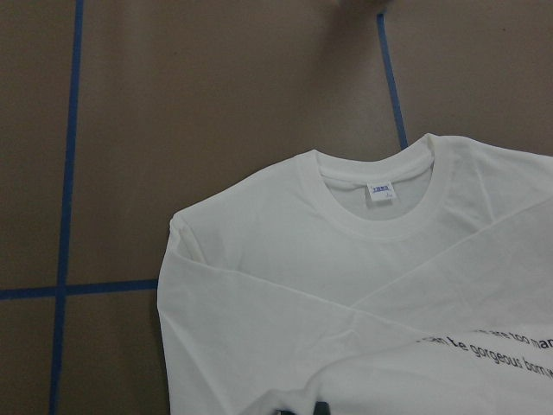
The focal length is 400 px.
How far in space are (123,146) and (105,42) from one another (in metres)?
0.147

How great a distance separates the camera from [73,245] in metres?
0.426

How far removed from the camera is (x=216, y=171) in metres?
0.466

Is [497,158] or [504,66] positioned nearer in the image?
[497,158]

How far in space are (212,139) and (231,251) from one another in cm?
13.7

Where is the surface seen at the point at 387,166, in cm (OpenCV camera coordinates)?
(13.5, -5.3, 49.0)

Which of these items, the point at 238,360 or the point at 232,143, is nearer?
the point at 238,360

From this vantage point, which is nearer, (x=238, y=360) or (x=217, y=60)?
(x=238, y=360)

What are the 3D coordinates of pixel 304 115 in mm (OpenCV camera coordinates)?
(34, -118, 501)

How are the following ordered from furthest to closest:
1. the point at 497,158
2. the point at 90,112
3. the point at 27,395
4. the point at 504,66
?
the point at 504,66 > the point at 497,158 > the point at 90,112 > the point at 27,395

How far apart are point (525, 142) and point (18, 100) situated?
63.0 cm

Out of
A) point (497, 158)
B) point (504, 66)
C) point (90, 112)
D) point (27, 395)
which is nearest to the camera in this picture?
point (27, 395)

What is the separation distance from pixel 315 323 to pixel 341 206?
0.448 ft

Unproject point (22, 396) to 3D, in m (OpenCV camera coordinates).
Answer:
(-0.243, 0.177, 0.380)

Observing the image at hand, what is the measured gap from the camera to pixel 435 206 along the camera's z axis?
480 mm

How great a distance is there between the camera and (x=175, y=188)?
45.6 cm

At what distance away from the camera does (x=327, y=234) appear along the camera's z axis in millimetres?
456

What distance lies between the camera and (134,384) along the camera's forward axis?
393 mm

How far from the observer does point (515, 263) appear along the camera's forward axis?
1.527 feet

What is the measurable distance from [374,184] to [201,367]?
279 mm

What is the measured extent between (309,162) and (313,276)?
0.136m

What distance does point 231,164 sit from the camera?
0.471 meters

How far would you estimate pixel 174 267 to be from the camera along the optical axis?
429mm
